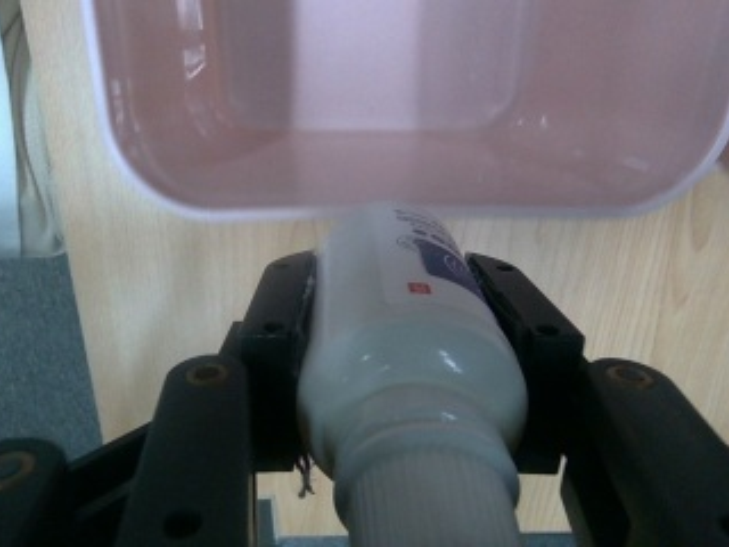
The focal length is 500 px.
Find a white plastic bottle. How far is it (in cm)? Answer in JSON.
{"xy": [411, 381], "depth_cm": 6.7}
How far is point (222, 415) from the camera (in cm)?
6.3
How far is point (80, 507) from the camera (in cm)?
6.4
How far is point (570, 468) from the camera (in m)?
0.074
